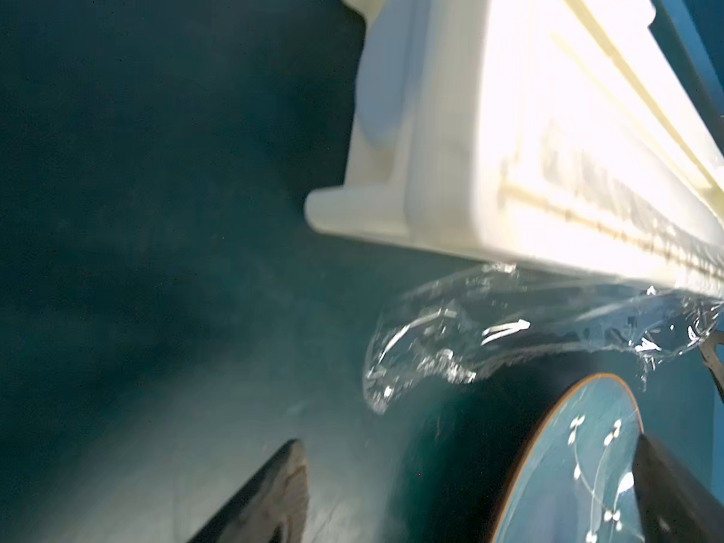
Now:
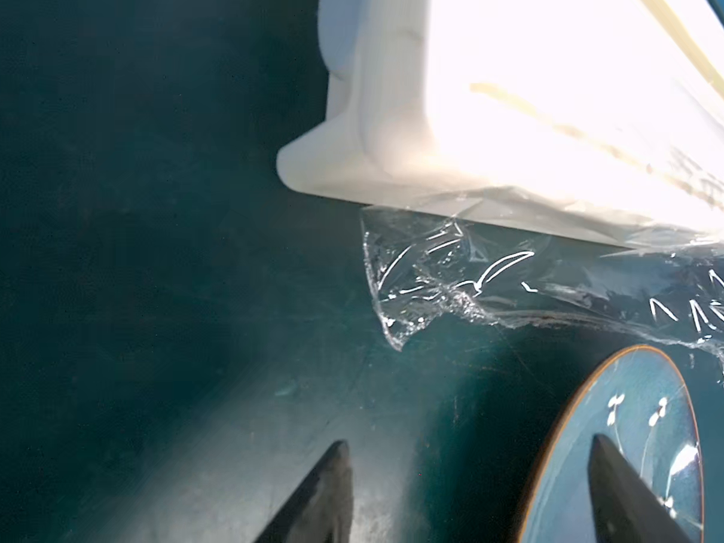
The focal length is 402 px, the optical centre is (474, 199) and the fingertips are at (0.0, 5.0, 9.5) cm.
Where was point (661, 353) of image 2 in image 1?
[620, 380]
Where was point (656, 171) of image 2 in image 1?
[628, 237]
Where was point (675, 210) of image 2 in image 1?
[639, 268]
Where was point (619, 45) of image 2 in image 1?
[606, 125]
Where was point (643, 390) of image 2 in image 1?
[601, 413]
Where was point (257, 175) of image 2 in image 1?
[286, 214]
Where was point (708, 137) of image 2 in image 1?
[671, 195]
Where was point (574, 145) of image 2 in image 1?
[570, 228]
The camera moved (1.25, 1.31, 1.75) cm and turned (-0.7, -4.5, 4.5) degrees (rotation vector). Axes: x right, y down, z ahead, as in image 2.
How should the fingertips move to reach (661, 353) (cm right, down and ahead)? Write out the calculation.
In image 1: (620, 380)
Lens distortion: small, but non-square pixels can throw off triangulation
Estimated depth ≈ 22.9 cm
Right of the camera ≈ 10.7 cm
Down from the camera ≈ 8.2 cm
From the fingertips = (right, down, depth) - fingertips = (10.7, 8.2, 22.9) - (0.0, 5.0, 9.5) = (10.7, 3.2, 13.4) cm
Is that point where the fingertips would close? no
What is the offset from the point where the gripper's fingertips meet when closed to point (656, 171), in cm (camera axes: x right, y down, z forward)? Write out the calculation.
In image 1: (628, 237)
Lens distortion: small, but non-square pixels can throw off triangulation
Estimated depth ≈ 11.1 cm
Right of the camera = (x - centre x) * depth / focal length = (656 - 474) * 11.1 / 402 = 5.0 cm
Down from the camera = (y - centre y) * depth / focal length = (171 - 199) * 11.1 / 402 = -0.8 cm
From the fingertips = (right, down, depth) - fingertips = (5.0, -0.8, 11.1) - (0.0, 5.0, 9.5) = (5.0, -5.8, 1.6) cm
Is that point where the fingertips would close? no
